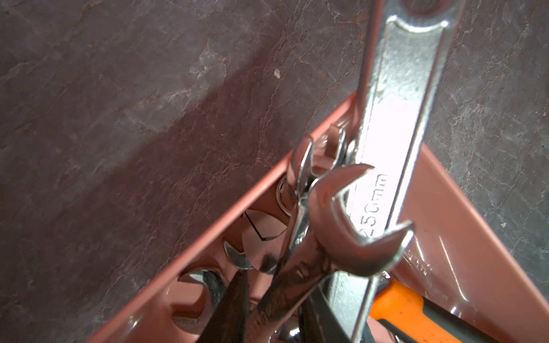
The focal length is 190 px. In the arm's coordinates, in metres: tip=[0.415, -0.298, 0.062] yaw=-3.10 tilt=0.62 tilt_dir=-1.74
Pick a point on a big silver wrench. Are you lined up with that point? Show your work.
Big silver wrench: at (409, 38)
Spot straight below the gripper: (272, 278)
Gap right in the image: about 0.037 m
Gap up in the image: about 0.084 m
Image right, in the arm's axes = (cos(yaw), sin(yaw)) = (cos(-3.10), sin(-3.10)) = (-0.999, -0.042)
Image up, in the arm's axes = (-sin(yaw), cos(yaw)) = (0.042, -0.999)
Move = gap right * image right + gap up * image up = 0.037 * (-0.999, -0.042) + 0.084 * (0.042, -0.999) = (-0.033, -0.085) m
Target = tip + move = (0.415, -0.298) + (-0.033, -0.085) = (0.382, -0.383) m
Length of the move = sqrt((-0.033)^2 + (-0.085)^2) = 0.091 m
Lined up (within 0.02 m)? 0.091 >= 0.02, so no
